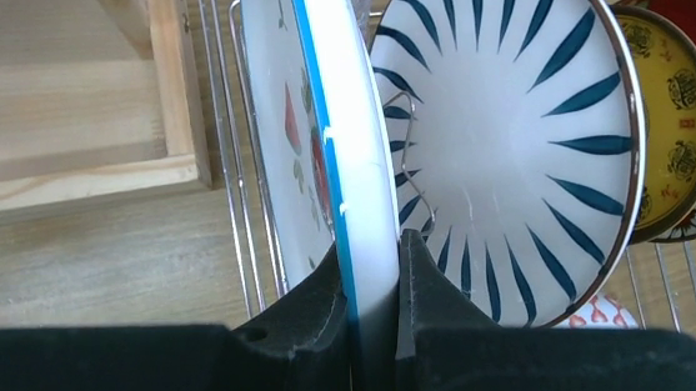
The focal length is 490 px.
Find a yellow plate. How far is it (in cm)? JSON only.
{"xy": [679, 90], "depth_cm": 27.8}
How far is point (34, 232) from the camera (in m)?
0.30
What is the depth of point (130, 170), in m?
0.27
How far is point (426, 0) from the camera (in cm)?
27.7
